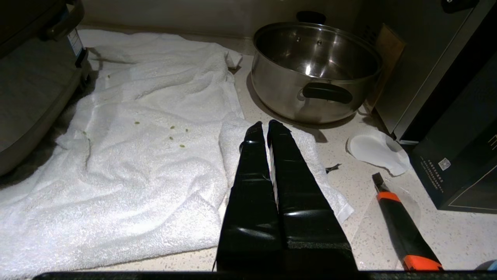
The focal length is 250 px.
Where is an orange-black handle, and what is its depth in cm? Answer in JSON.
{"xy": [416, 255], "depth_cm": 30.0}
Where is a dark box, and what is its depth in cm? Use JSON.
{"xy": [454, 154], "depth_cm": 36.5}
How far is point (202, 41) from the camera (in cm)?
63.7
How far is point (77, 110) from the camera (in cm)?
42.8
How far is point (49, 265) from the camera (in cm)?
26.0
